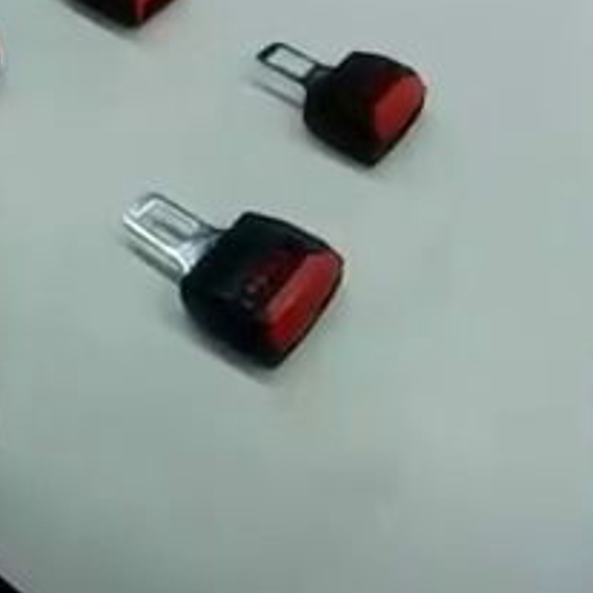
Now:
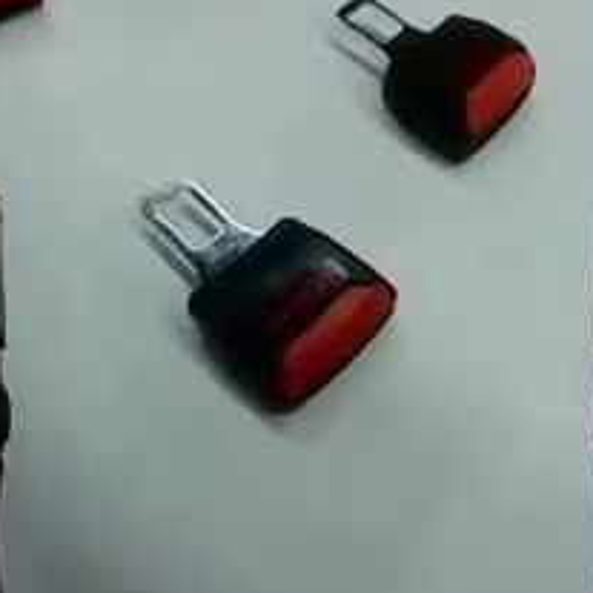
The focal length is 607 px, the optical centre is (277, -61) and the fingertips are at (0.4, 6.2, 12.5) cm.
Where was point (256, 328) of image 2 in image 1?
[238, 296]
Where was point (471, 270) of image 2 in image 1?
[398, 247]
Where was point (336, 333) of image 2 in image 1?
[304, 294]
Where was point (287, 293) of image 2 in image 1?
[260, 265]
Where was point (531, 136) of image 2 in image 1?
[432, 144]
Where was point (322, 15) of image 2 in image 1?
[243, 61]
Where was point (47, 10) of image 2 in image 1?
[2, 68]
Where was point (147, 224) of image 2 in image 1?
[126, 233]
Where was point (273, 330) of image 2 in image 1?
[254, 295]
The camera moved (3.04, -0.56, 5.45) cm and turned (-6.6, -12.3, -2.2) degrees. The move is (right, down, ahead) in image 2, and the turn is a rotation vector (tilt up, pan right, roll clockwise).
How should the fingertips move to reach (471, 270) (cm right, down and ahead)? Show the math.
Match in image 1: (398, 247)
Lens distortion: too large to triangulate
Depth ≈ 17.7 cm
Right of the camera ≈ 6.6 cm
Down from the camera ≈ 11.3 cm
From the fingertips = (right, down, depth) - fingertips = (6.6, 11.3, 17.7) - (0.4, 6.2, 12.5) = (6.2, 5.1, 5.2) cm
Would the fingertips close on that exact spot? no
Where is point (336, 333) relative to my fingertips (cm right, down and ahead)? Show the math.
Match in image 1: (304, 294)
Lens distortion: too large to triangulate
Depth ≈ 14.4 cm
Right of the camera ≈ 1.7 cm
Down from the camera ≈ 11.1 cm
From the fingertips = (right, down, depth) - fingertips = (1.7, 11.1, 14.4) - (0.4, 6.2, 12.5) = (1.3, 4.9, 1.9) cm
Would the fingertips close on that exact spot? no
